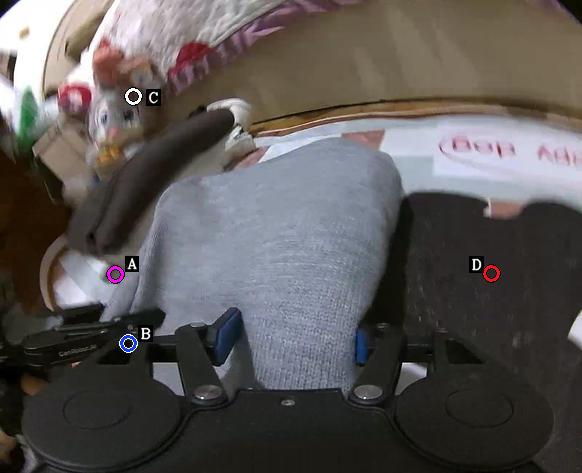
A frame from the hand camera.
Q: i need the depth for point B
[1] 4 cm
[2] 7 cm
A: 2
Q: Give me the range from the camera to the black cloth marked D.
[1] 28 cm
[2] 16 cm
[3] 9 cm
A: 2
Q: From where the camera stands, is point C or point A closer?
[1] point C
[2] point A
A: 2
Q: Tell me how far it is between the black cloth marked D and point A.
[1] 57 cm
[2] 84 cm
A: 1
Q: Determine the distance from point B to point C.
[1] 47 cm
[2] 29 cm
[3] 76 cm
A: 3
